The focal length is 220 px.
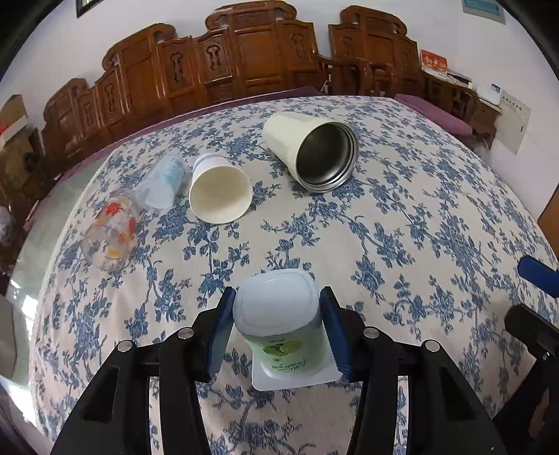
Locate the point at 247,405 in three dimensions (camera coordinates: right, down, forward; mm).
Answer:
(-24, 126, 125)

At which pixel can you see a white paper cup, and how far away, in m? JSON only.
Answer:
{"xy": [220, 191], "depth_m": 0.223}

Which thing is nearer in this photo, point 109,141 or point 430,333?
point 430,333

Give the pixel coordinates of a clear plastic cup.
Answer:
(161, 182)

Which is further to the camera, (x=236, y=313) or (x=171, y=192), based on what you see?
(x=171, y=192)

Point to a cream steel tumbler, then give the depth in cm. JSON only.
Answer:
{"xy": [311, 151], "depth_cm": 26.7}

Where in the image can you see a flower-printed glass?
[112, 231]

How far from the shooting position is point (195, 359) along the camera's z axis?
0.219 ft

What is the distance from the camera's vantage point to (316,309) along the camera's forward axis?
0.105 meters

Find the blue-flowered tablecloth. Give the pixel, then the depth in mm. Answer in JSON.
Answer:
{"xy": [402, 217], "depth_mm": 227}

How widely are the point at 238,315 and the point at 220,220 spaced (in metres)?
0.154

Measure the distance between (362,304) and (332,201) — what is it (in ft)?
0.431

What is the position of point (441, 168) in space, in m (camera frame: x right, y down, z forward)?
(0.294, -0.126, 0.291)

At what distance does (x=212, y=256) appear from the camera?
0.217 meters

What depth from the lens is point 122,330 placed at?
0.536 feet

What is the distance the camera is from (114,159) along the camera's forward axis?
1.492 ft

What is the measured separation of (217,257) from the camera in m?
0.215

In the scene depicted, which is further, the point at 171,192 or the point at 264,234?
the point at 171,192

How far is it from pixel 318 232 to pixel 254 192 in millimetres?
104

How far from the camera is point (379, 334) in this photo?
7.3cm

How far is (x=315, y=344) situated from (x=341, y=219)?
153mm

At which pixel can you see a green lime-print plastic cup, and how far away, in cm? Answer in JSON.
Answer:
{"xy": [283, 336], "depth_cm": 9.9}

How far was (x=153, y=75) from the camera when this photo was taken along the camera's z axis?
0.823 meters
